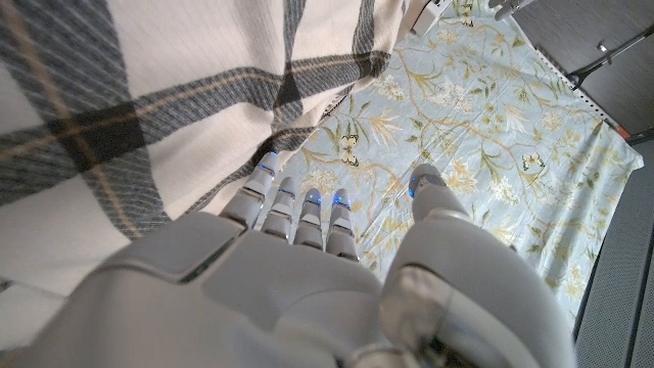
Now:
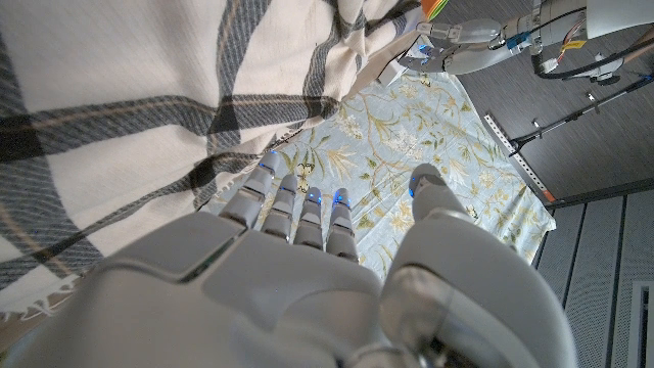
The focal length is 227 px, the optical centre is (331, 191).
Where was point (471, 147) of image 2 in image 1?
[529, 87]
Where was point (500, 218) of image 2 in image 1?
[571, 163]
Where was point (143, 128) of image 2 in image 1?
[218, 108]
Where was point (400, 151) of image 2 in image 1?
[447, 106]
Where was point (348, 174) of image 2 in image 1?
[395, 139]
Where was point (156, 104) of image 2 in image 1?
[229, 79]
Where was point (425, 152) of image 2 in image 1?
[475, 102]
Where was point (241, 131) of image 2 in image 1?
[303, 100]
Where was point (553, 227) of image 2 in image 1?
[640, 164]
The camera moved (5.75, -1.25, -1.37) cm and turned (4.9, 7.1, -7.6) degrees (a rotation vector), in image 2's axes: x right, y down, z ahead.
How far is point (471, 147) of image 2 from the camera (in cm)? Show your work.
In image 1: (529, 87)
Lens distortion: small, but non-square pixels can throw off triangulation
Depth: about 89.3 cm
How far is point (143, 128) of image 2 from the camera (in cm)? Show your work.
In image 1: (218, 108)
Lens distortion: small
Corrected for the turn = (218, 108) rotated by (-4.9, -7.1, 7.6) degrees = (196, 108)
Disparity in x = 196 - 143 = 53 px
Pixels from centre = 196 - 331 = -135 px
Depth = (focal length * move right - pixels from centre * move ahead) / disparity = (227 * 5.75 - (-135) * (-1.37)) / 53 = (1305.25 - 184.95) / 53 = 1120.3 / 53 = 21.1 cm
